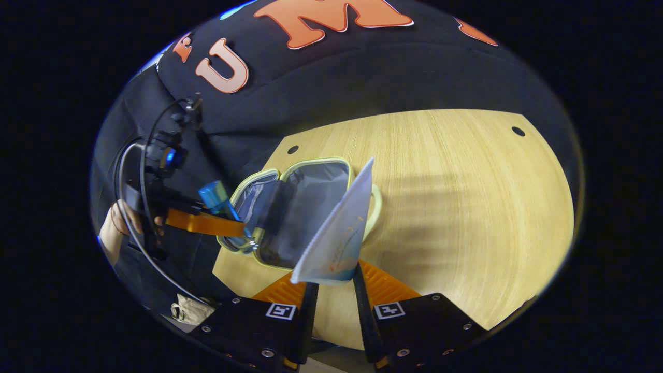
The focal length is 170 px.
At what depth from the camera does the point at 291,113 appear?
596mm

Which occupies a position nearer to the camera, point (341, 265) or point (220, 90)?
point (341, 265)

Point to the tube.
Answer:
(213, 195)

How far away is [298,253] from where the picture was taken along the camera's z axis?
1.185 ft

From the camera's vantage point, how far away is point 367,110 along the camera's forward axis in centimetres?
54.5

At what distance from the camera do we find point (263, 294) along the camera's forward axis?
81 millimetres

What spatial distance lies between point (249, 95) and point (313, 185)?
483 mm

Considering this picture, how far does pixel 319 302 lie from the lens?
0.870ft

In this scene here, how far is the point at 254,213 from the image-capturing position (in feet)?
1.488

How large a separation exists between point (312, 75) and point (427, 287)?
0.681 m

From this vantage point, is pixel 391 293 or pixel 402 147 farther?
pixel 402 147

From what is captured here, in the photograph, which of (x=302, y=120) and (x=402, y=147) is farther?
(x=302, y=120)

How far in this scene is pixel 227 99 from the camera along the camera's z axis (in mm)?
481

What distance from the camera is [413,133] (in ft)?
1.449

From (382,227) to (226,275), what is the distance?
0.520m

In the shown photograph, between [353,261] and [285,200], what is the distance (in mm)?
363

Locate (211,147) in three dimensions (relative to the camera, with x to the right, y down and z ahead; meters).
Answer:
(-0.670, -0.272, 0.717)

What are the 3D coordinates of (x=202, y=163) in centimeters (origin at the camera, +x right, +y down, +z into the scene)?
(-73.2, -17.7, 71.9)
